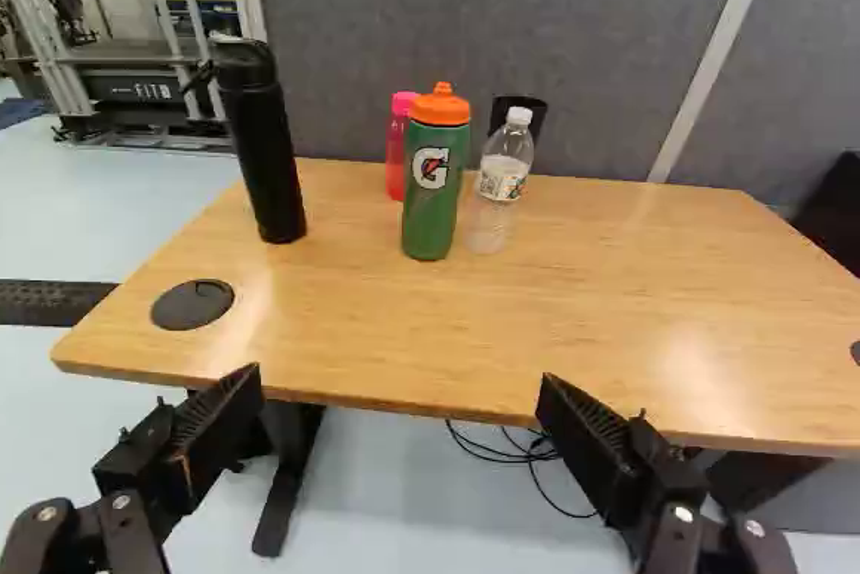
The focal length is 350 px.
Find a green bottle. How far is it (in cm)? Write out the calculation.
Position in the image: (429, 217)
Opposite edges: (404, 171), (462, 172)
Size in pixels = sqrt((462 - 404)^2 + (172 - 171)^2) = 58 px
Physical size: about 7.0 cm
Distance from the camera = focal length * physical size / size in pixels = 350 * 7.0 / 58 = 42.2 cm
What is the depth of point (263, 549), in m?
0.750
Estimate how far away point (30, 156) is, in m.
2.460
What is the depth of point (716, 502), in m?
0.840
